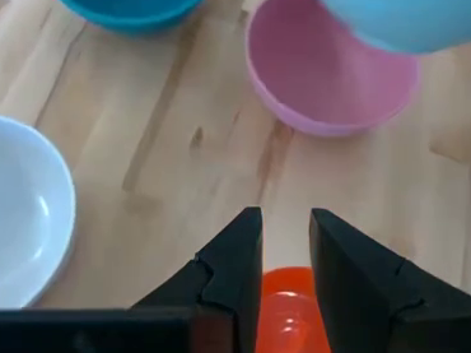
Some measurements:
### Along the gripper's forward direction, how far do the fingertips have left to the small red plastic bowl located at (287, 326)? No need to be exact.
around 16 centimetres

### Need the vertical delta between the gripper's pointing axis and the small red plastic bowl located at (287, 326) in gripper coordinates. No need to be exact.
down 19 centimetres

